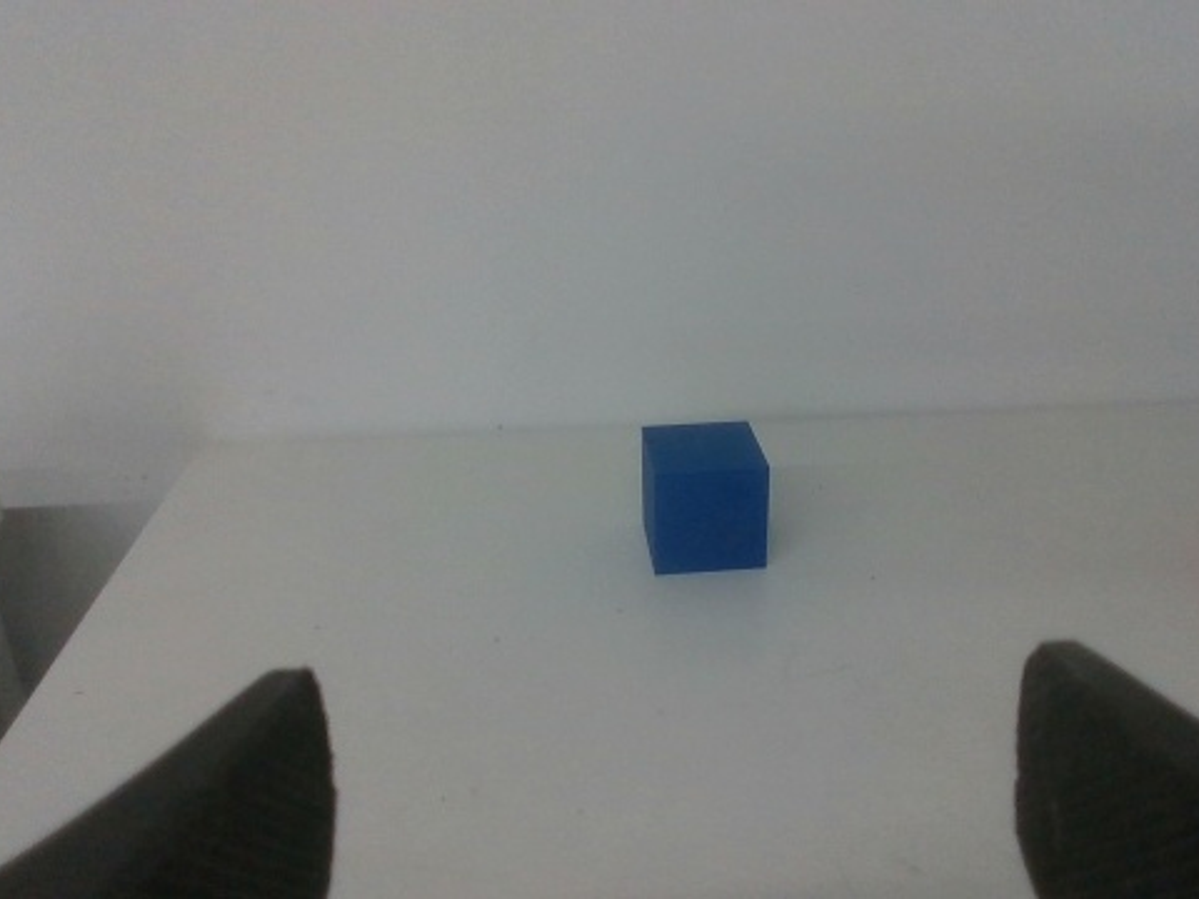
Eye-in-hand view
**Question:** Determine the physical width of the blue cube near 705,465. (in inches) Tell me briefly.
**Answer:** 2.2 inches wide.

**Question:** Find the depth of the blue cube near 705,465. (in inches) Tell me briefly.
**Answer:** About 19.2 inches from the camera.

